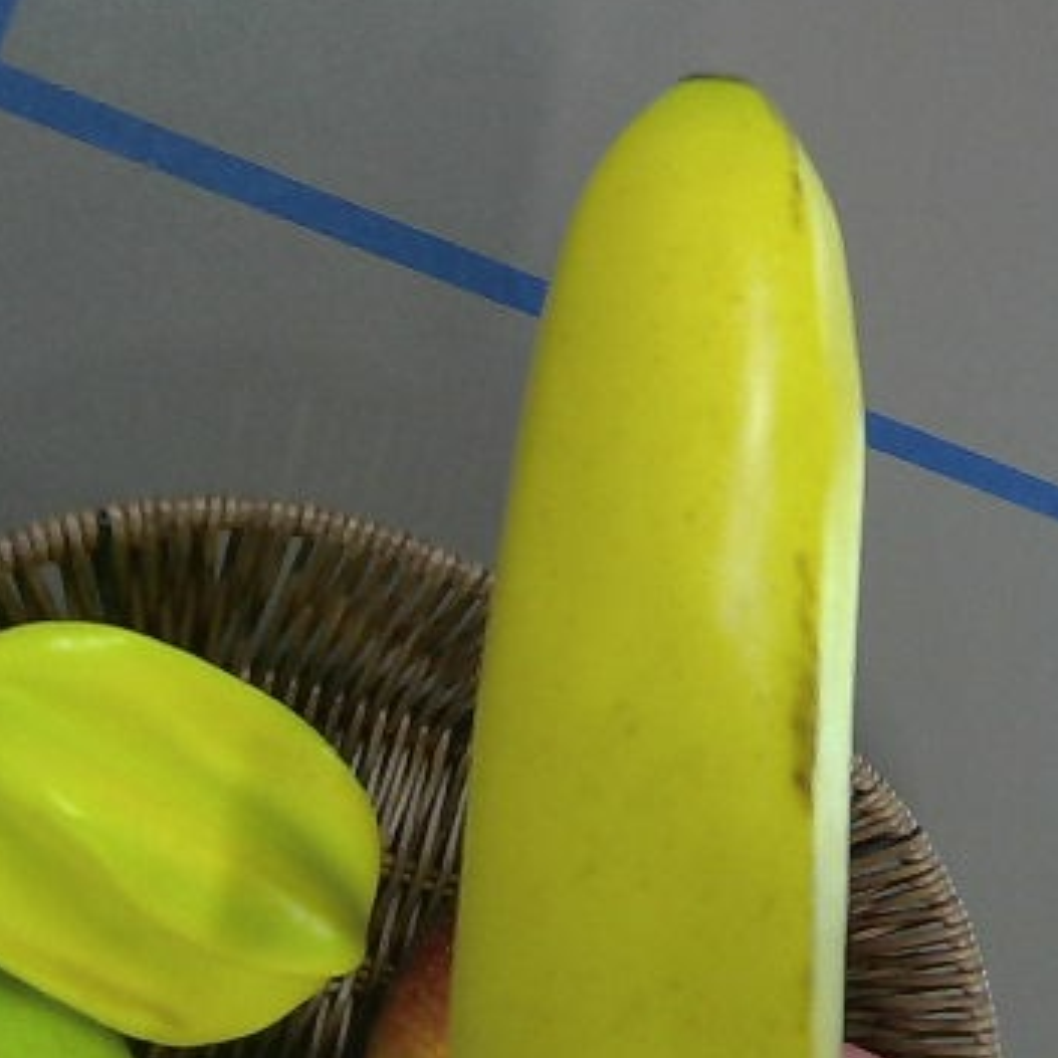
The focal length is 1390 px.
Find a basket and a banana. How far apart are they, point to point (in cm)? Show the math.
Basket: pixel (339, 613), depth ≈ 31.3 cm
Banana: pixel (661, 770), depth ≈ 12.3 cm
Offset across the image ≈ 5.4 cm
Depth offset = 31.3 − 12.3 = 19.0 cm
Distance = √(offset across the image² + depth offset²) = √(5.4² + 19.0²) = 19.8 cm
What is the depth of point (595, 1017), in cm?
11.9
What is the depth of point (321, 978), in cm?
26.9
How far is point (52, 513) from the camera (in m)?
0.317
